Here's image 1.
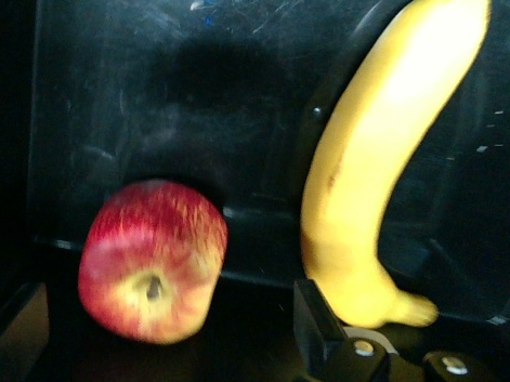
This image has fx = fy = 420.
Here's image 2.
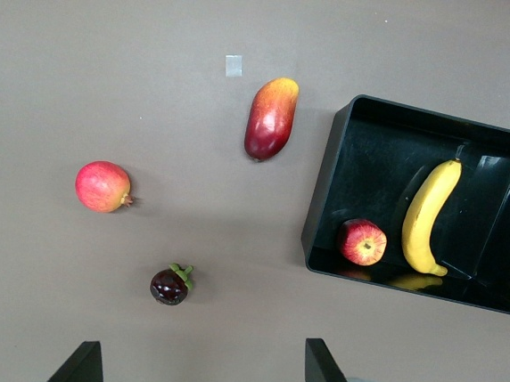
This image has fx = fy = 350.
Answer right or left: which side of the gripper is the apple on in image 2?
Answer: right
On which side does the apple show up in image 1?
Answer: left
